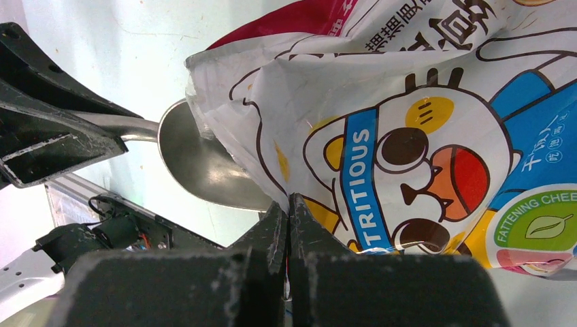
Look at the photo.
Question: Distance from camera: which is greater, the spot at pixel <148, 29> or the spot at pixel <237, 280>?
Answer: spot at pixel <148, 29>

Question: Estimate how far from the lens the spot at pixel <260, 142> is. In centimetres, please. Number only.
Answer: 13.4

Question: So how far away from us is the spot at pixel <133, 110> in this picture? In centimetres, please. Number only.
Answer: 46.9

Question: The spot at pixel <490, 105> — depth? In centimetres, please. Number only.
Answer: 15.8

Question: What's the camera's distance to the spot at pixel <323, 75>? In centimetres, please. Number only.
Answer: 16.8

